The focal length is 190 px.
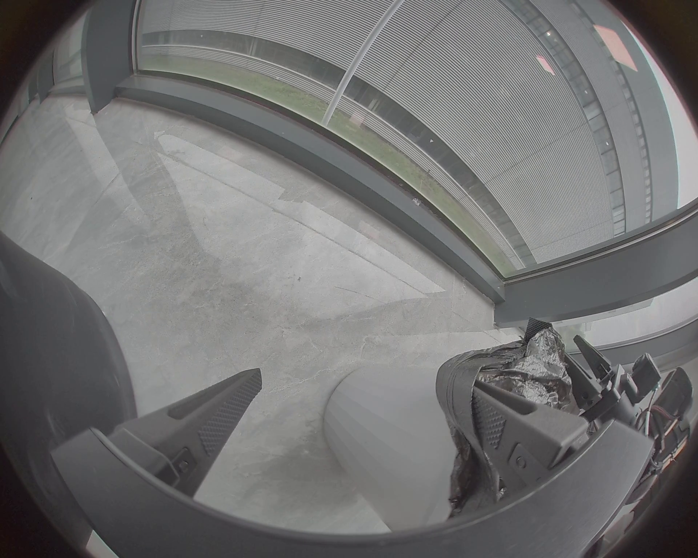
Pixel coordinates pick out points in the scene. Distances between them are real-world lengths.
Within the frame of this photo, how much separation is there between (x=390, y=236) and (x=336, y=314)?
0.712 ft

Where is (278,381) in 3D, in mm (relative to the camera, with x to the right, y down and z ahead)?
(-102, 146, 243)

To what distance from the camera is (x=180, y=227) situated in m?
0.225

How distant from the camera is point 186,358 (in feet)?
0.634

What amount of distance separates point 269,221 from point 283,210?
35 mm

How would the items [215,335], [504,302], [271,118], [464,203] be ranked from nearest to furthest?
[215,335]
[271,118]
[464,203]
[504,302]

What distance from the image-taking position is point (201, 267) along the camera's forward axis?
0.758 feet

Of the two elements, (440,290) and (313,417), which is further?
(440,290)

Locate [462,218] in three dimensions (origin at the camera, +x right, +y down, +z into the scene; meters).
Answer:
(0.302, -0.164, 0.442)

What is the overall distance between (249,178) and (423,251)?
0.416 m

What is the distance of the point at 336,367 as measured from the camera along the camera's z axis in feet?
0.938

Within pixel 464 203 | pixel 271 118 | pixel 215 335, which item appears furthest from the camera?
pixel 464 203

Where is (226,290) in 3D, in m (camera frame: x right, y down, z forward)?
(-0.176, 0.015, 0.242)

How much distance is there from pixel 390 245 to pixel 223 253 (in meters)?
0.324

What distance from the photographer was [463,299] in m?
0.490

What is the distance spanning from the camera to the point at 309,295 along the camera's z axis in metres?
0.298

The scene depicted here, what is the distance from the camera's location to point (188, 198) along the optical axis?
23.8cm

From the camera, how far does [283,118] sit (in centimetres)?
30.6

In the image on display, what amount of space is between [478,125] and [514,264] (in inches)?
18.39

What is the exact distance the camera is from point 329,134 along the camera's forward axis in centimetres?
34.5

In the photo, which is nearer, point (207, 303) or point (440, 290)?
point (207, 303)

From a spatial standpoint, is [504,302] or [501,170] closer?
[501,170]

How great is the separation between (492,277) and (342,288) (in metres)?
0.523
